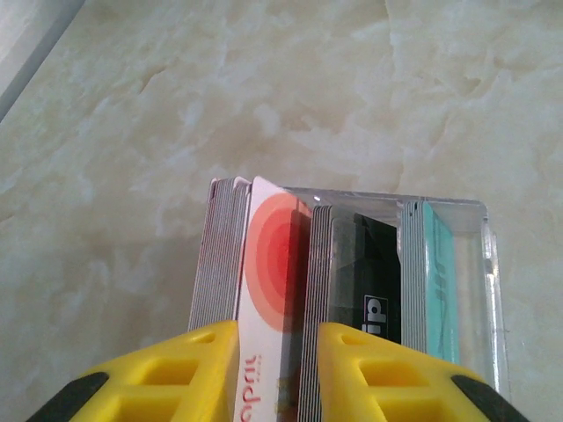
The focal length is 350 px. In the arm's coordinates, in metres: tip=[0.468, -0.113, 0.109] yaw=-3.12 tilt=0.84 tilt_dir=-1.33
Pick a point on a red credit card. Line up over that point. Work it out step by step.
Red credit card: pixel (268, 264)
Going straight down, the gripper lands at: (299, 340)
Error right in the picture ≈ -0.008 m
Error up in the picture ≈ 0.026 m
Picture right, in the arm's axes = (cos(yaw), sin(yaw)) = (cos(-3.12), sin(-3.12)) = (-1.000, -0.022)
Picture up, in the arm's axes = (-sin(yaw), cos(yaw)) = (0.022, -1.000)
Move = error right × picture right + error up × picture up = -0.008 × (-1.000, -0.022) + 0.026 × (0.022, -1.000) = (0.009, -0.026) m
Target = tip + move = (0.468, -0.113) + (0.009, -0.026) = (0.477, -0.139) m
Distance to move = √(0.009² + (-0.026)²) = 0.028 m
Lined up before moving (within 0.02 m)? 0.028 ≥ 0.02, so no
